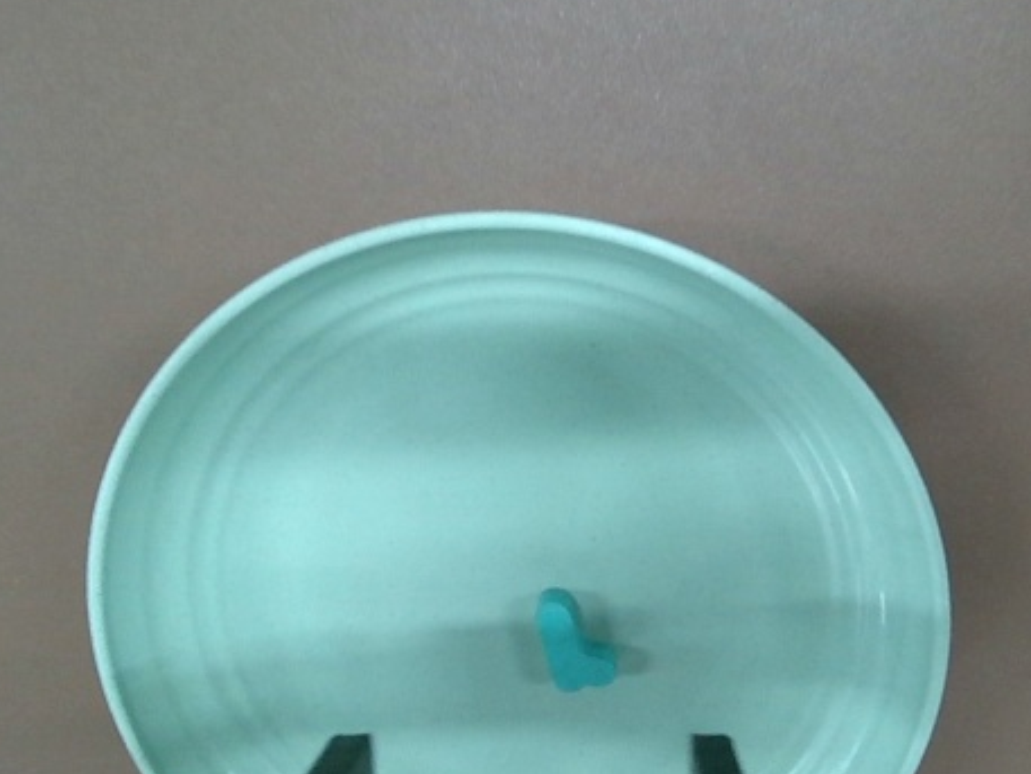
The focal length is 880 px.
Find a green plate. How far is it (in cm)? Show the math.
Location: (450, 418)
Endpoints: (91, 594), (946, 594)
Size in the image = 946 - 91 = 855 px
Actual size ≈ 19.4 cm
Distance = focal length × actual size / size in the image = 880 × 19.4 / 855 = 20.0 cm
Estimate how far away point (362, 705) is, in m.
0.229
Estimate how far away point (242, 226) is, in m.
0.203
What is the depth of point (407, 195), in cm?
19.9
